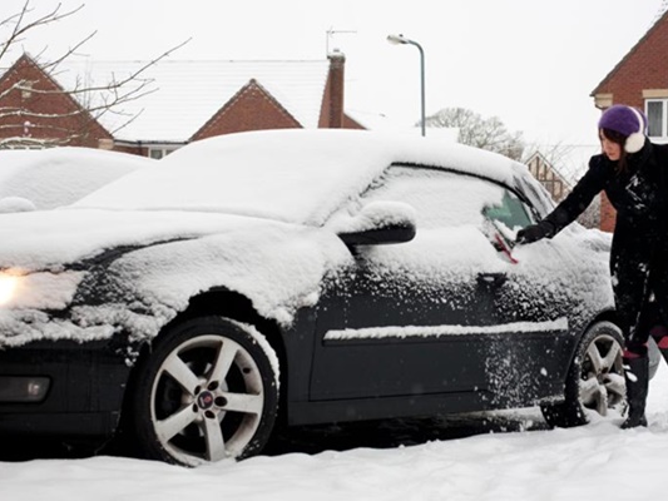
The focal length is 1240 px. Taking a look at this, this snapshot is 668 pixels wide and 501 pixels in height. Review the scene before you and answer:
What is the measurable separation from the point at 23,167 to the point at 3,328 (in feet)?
17.9

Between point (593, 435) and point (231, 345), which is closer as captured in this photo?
point (231, 345)

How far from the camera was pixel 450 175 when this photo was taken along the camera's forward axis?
20.4ft

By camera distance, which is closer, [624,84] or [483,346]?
[483,346]

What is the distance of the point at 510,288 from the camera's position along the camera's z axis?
20.1ft

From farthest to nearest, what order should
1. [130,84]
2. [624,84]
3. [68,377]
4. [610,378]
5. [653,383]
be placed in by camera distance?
[130,84] > [624,84] > [653,383] > [610,378] > [68,377]

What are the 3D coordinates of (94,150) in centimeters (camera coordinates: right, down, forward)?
(-198, -82, 1028)

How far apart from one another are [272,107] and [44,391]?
42.0 metres

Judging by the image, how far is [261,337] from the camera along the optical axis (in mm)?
4963

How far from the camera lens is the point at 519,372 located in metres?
6.17

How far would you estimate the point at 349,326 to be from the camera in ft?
17.4

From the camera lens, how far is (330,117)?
48.6 meters

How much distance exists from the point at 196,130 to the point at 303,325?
137 feet

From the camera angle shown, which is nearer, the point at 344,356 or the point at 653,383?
the point at 344,356

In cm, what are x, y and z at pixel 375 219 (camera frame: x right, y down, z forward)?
(18, -13, 528)

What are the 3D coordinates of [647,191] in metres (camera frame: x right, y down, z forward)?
(1.58, -0.30, 6.19)

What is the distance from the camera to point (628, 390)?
250 inches

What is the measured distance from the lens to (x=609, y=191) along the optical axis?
6370 millimetres

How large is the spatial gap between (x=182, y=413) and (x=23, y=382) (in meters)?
0.63

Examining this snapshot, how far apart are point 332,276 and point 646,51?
33.8 m

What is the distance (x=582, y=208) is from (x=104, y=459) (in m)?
2.98

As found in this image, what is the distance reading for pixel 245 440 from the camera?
16.2 feet

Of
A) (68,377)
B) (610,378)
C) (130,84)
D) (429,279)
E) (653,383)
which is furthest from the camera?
(130,84)
